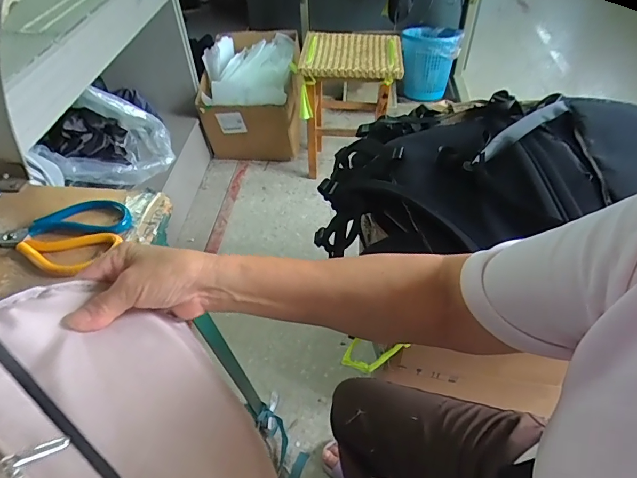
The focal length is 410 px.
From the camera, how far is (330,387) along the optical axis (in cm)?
111.0

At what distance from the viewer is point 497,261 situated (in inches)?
12.02

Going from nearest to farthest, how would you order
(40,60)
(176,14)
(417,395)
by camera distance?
(417,395)
(40,60)
(176,14)

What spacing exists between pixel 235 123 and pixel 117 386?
140.5cm

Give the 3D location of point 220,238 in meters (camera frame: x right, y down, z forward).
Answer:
(-0.350, -0.003, 1.482)

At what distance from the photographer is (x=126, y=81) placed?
152.6 centimetres

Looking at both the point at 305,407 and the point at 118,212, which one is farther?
the point at 305,407

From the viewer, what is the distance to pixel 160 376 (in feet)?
0.998

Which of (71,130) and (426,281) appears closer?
(426,281)

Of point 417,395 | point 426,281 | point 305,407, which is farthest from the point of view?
point 305,407

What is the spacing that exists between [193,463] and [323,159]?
1.568m

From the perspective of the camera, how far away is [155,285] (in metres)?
0.307

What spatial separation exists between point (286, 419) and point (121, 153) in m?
0.842

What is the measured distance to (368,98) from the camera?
1.901 meters

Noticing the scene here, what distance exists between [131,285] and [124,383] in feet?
0.225

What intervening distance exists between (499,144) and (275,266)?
1.511 ft

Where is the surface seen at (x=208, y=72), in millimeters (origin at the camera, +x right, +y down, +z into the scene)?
(-430, -653, 1624)

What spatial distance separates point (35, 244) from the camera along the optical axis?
0.431m

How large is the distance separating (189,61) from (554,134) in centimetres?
126.6

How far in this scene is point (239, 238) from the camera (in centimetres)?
148.2

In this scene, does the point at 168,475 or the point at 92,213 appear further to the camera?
the point at 92,213

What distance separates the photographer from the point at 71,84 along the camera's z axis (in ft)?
2.992

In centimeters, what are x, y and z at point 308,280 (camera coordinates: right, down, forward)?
(-0.8, 3.4, 33.8)
